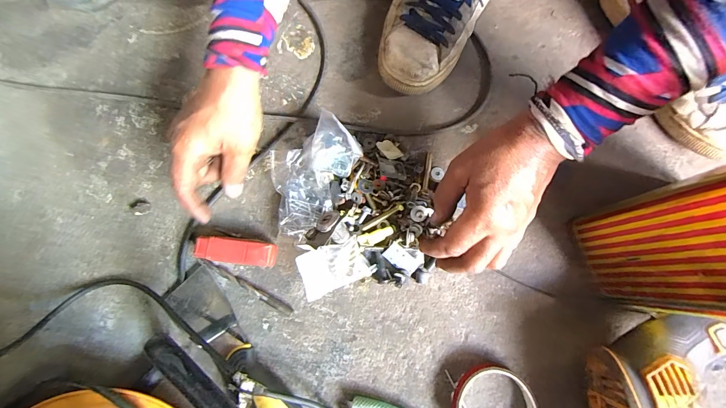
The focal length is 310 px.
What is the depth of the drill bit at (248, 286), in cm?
35.4
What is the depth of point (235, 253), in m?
0.34
